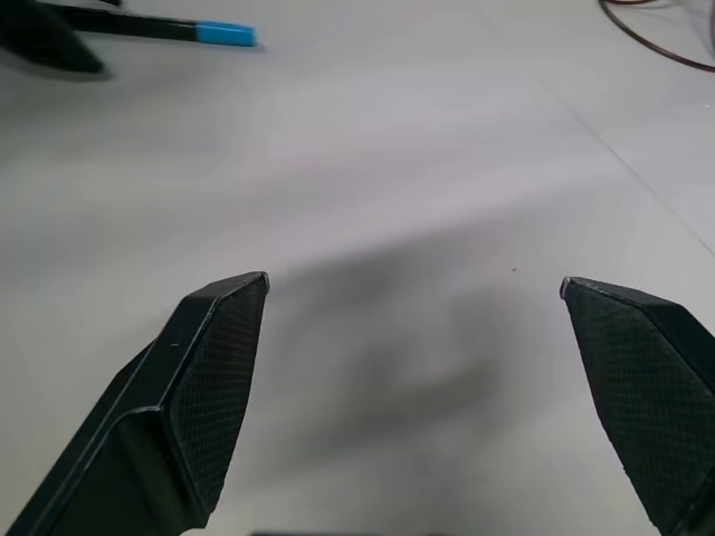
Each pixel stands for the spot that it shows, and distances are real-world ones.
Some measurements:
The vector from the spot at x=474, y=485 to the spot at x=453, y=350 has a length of 2 in.
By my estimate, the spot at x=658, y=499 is 3 in from the camera.
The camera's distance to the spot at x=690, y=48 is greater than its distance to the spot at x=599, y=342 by 12 in.
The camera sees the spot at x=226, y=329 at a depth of 3 in.
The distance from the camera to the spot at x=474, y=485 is 6 in.
